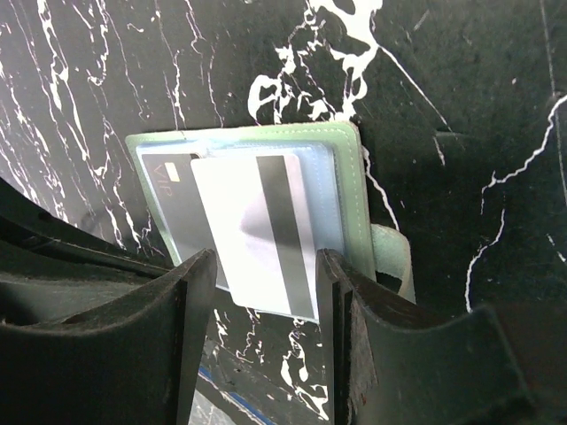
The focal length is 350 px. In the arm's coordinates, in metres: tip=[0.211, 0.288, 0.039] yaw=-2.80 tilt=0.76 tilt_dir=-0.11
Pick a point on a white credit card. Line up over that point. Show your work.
White credit card: at (252, 195)
Where the gripper would land: (284, 241)
Error right in the image ≈ -0.017 m
Error up in the image ≈ 0.019 m
Image right, in the arm's axes = (cos(yaw), sin(yaw)) = (cos(-2.80), sin(-2.80)) = (-0.942, -0.335)
Image up, in the arm's axes = (-sin(yaw), cos(yaw)) = (0.335, -0.942)
Move = error right * image right + error up * image up = -0.017 * (-0.942, -0.335) + 0.019 * (0.335, -0.942) = (0.022, -0.012) m
New position = tip + move = (0.211, 0.288) + (0.022, -0.012) = (0.233, 0.276) m
Length of the move = sqrt(0.022^2 + (-0.012)^2) = 0.025 m
Lined up already (within 0.02 m)? 0.025 >= 0.02, so no
